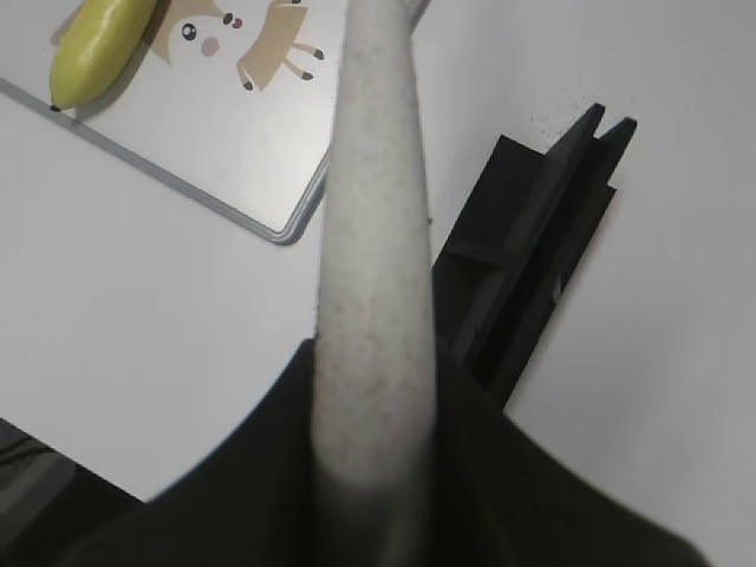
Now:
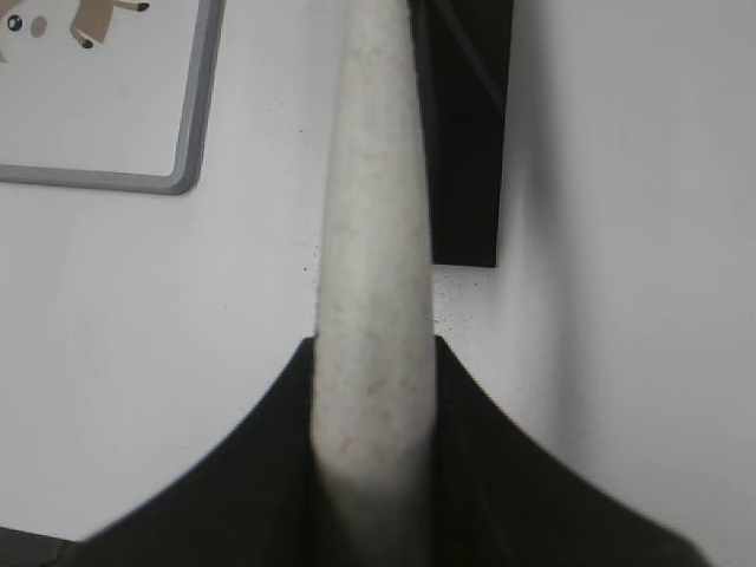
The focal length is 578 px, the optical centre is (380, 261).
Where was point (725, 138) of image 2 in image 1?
[705, 394]
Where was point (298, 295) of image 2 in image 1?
hidden
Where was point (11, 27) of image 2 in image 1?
[184, 34]
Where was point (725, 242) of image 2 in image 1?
[668, 467]
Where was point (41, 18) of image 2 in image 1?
[215, 40]
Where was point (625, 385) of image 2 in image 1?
hidden
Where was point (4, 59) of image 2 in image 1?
[168, 60]
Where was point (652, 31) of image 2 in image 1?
[693, 290]
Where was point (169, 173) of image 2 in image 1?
[280, 229]
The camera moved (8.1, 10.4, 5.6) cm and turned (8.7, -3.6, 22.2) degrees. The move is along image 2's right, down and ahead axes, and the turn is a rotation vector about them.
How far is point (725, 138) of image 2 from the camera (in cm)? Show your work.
In image 1: (705, 394)
Lens distortion: small
With the camera's turn undone = (705, 394) rotated by (-8.7, 3.6, -22.2) degrees = (811, 343)
Disparity in y = 343 - 138 = 205 px
Pixels from centre = 343 - 261 = 82 px
Depth = (focal length × move down - pixels from centre × move ahead) / disparity = (578 × 10.4 - 82 × 5.6) / 205 = (6011.2 - 459.2) / 205 = 5552 / 205 = 27.1 cm
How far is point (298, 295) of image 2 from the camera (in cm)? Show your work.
In image 1: hidden, so can't triangulate
Estimated depth ≈ 30.3 cm
